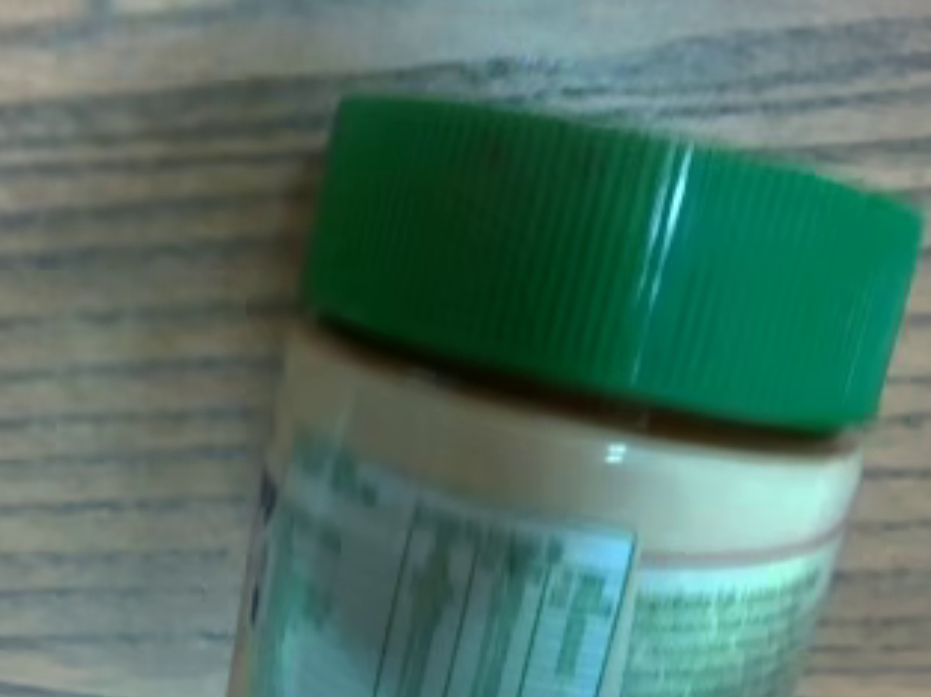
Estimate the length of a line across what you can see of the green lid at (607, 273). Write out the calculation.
Actual size ≈ 2.2 cm
Edges: (585, 388), (636, 132)
Size in pixels = √((636 - 585)² + (388 - 132)²) = 261 px
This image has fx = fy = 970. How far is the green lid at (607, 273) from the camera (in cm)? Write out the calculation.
Depth = focal length · actual size / size in pixels = 970 · 2.2 / 261 = 8.2 cm
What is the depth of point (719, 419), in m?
0.088
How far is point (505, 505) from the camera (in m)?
0.086
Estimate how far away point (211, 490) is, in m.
0.150
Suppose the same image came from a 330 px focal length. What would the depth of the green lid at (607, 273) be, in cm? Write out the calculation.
Depth = focal length · actual size / size in pixels = 330 · 2.2 / 261 = 2.8 cm
